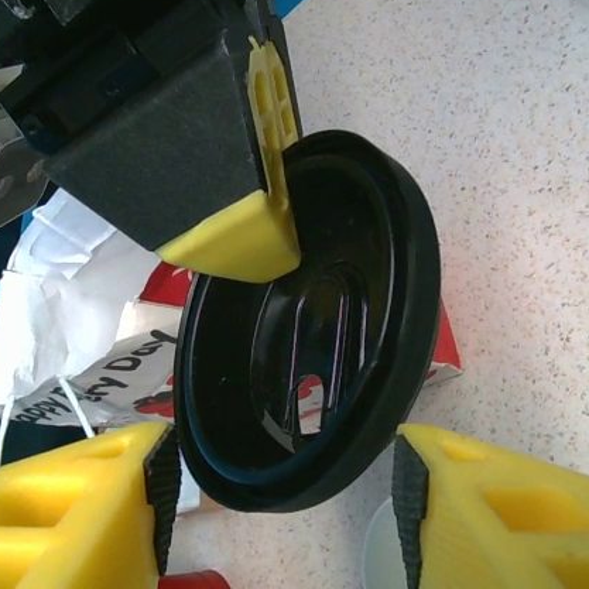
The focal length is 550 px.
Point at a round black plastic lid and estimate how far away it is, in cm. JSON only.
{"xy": [311, 336], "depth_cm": 14.5}
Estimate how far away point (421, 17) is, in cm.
51.0
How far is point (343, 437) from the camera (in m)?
0.103
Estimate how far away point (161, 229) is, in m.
0.138
